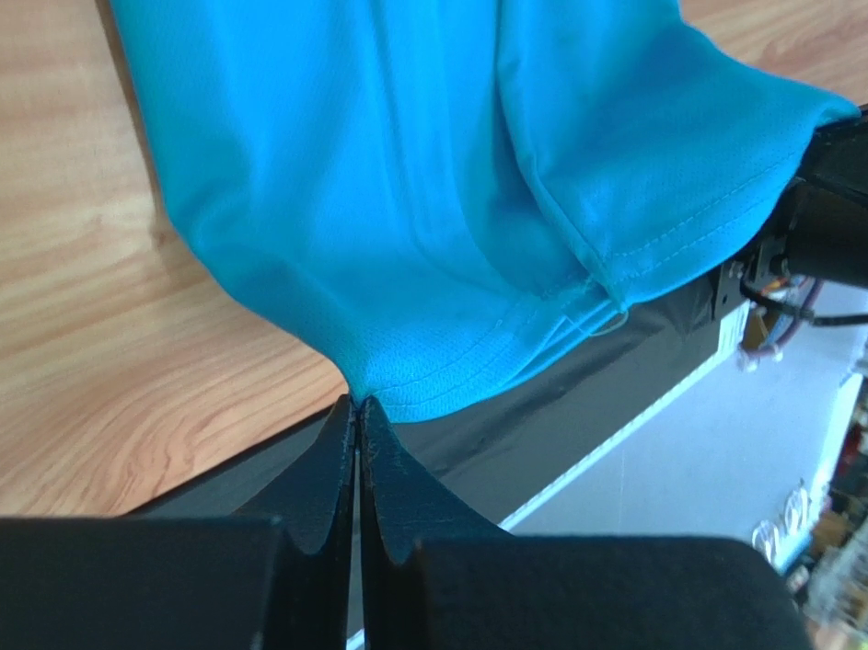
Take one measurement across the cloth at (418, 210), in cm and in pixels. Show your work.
Physical size ≈ 19.1 cm
Endpoints: (167, 210), (770, 210)
Apparent size = 770 − 167 = 603 px
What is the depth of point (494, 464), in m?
0.298
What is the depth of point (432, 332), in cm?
15.7
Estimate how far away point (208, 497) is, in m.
0.205
